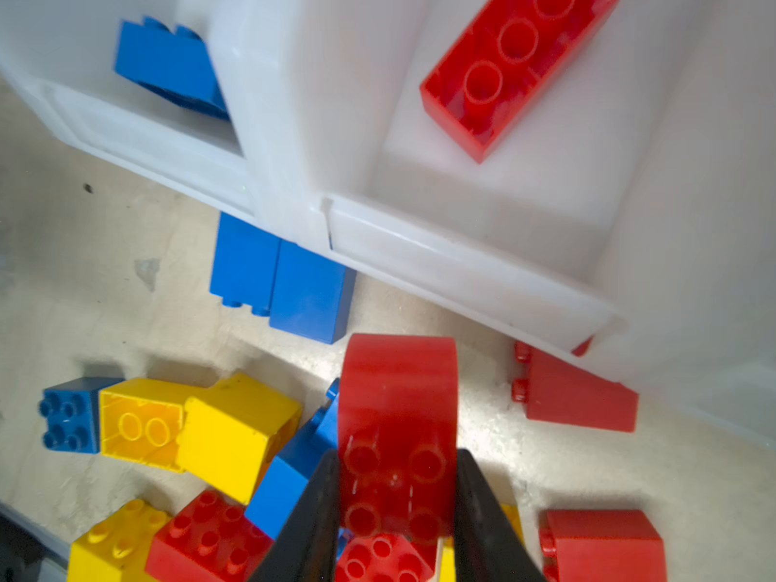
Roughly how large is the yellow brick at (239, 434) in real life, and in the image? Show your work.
Physical size ≈ 4.5 cm
Edge pixels: (185, 402), (274, 455)
Apparent size = √((274 − 185)² + (455 − 402)²) = 104 px
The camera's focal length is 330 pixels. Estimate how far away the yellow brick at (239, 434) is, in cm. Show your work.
Depth = focal length × physical size ÷ apparent size = 330 × 4.5 ÷ 104 = 14.3 cm
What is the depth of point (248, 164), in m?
0.099
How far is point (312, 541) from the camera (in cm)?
6.4
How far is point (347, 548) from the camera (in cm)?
14.0
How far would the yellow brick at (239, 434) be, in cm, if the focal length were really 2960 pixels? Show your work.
Depth = focal length × physical size ÷ apparent size = 2960 × 4.5 ÷ 104 = 128.1 cm
